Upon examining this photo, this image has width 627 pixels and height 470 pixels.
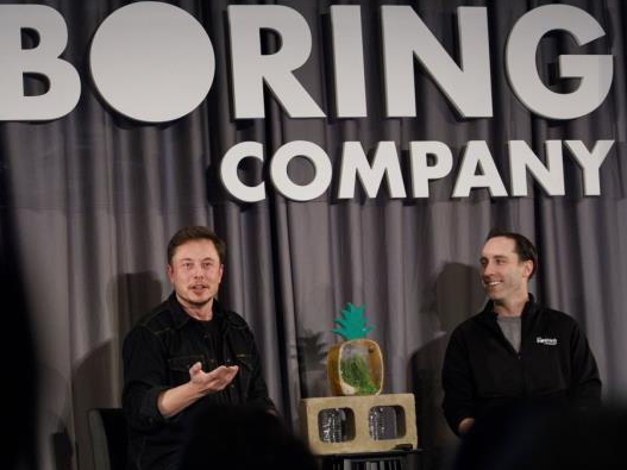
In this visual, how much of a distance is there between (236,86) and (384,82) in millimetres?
762

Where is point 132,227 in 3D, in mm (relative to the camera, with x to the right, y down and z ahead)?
(-773, -31, 9370)

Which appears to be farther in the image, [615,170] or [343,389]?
[615,170]

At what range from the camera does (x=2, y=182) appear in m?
9.19

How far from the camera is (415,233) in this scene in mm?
9980

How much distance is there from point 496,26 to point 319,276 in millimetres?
1580

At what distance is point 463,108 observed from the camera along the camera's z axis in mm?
10020

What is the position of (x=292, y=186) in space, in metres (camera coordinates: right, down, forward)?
(-0.09, -0.21, 9.54)

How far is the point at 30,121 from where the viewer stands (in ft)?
30.3

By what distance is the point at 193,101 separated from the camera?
372 inches

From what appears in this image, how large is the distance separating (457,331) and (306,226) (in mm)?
891

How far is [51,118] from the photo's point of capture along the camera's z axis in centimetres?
920

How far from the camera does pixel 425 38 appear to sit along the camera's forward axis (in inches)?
394

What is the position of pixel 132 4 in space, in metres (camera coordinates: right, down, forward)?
(-0.78, -1.00, 9.49)

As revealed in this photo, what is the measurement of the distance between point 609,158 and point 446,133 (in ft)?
2.76

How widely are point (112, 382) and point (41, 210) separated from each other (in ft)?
2.57

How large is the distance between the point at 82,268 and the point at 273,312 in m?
0.85

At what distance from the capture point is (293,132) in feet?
31.9

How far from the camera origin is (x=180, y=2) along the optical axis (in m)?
9.68
